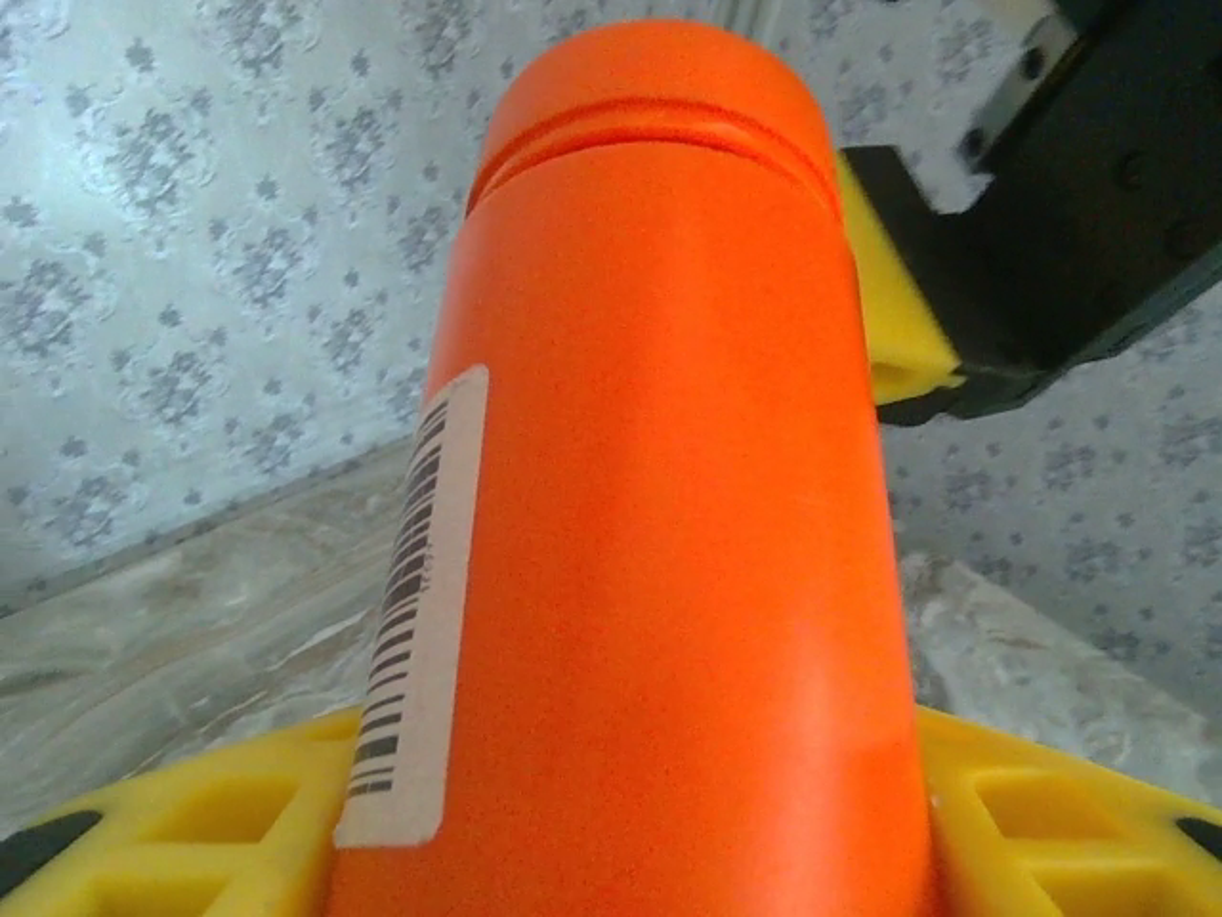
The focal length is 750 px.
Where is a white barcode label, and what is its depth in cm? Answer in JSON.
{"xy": [396, 782], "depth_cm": 5.4}
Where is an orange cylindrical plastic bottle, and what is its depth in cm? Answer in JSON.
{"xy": [684, 734], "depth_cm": 5.0}
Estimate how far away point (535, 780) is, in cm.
4.9
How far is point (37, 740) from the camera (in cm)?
35.4
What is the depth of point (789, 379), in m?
0.064
